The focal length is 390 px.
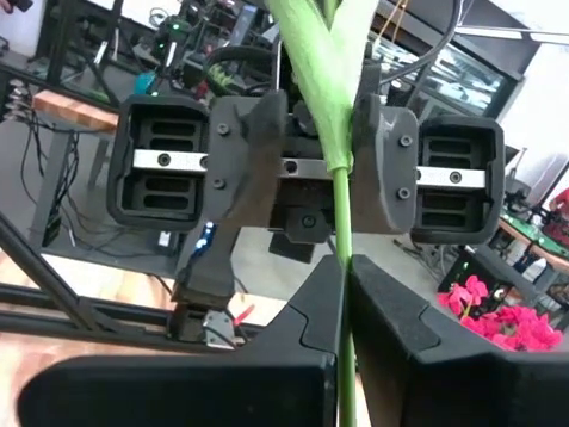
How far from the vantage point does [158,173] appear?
0.194 meters

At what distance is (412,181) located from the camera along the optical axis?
0.163 meters

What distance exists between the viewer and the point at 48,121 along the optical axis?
1.428 metres

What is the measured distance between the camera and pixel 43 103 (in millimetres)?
1388

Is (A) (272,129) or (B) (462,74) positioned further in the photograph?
(B) (462,74)

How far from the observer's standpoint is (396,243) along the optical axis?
165.24 inches

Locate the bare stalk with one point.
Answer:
(342,242)

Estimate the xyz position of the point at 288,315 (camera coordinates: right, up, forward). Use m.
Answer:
(0.001, -0.018, 0.071)

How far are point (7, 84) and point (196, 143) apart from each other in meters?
1.589

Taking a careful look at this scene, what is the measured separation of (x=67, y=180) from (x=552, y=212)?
4.015 metres

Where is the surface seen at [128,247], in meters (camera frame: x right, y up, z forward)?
(-0.740, -0.161, 1.913)

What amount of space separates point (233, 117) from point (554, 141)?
5.813 m

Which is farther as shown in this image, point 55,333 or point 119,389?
point 55,333

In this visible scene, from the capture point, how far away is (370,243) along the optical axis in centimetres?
388.5

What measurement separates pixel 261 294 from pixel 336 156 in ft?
7.821

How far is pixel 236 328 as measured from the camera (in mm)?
712

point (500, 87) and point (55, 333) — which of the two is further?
point (500, 87)

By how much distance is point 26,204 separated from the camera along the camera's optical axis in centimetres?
208.2
